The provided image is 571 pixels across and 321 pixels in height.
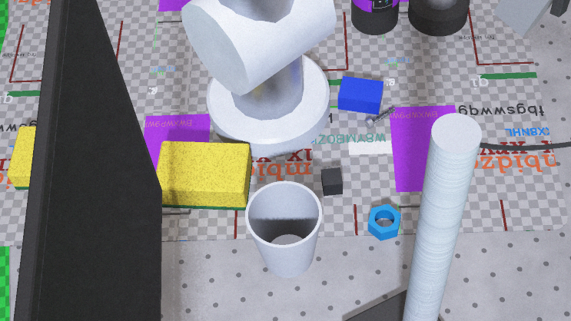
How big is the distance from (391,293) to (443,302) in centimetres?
5.3

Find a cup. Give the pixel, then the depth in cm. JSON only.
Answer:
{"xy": [284, 225], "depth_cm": 86.5}

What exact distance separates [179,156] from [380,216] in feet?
0.747

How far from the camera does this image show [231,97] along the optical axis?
3.106ft

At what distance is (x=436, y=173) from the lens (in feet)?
1.638

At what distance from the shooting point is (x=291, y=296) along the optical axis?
0.843m

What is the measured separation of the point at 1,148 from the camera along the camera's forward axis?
0.968m

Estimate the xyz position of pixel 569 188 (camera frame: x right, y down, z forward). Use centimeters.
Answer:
(31.1, 3.1, 89.5)

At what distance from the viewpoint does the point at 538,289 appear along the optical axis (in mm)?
831

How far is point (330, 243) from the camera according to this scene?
87.4 cm

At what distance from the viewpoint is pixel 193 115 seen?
97.9 cm

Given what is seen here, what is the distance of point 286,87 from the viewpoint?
2.917ft

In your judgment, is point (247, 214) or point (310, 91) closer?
point (247, 214)

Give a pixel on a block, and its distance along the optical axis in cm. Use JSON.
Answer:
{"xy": [360, 95], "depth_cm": 95.3}

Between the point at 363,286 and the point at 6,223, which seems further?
the point at 6,223

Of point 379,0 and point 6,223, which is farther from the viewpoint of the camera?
point 379,0

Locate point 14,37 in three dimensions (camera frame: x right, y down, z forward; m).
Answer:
(-0.351, -0.160, 1.068)

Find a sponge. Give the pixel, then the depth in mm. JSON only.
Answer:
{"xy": [204, 175], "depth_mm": 882}

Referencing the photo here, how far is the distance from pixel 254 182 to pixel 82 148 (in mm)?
432

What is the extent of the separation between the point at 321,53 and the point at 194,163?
0.237 m
